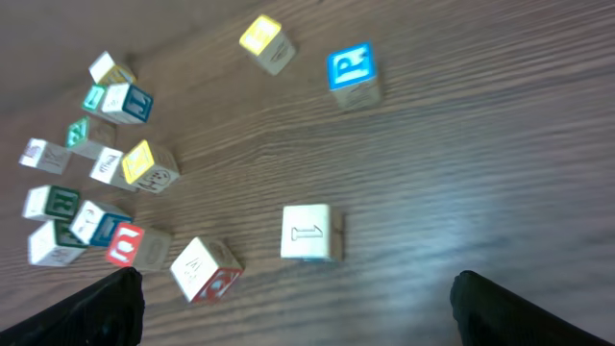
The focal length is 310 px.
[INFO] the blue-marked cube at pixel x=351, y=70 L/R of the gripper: right
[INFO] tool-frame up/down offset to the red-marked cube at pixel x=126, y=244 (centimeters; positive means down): 8
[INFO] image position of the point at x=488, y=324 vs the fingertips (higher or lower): lower
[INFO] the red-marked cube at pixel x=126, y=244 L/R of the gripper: left
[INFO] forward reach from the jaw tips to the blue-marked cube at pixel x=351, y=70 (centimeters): 14
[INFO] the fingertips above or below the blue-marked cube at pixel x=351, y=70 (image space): below
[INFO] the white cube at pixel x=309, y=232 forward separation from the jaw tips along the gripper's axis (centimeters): 8
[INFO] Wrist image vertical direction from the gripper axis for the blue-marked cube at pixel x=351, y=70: up
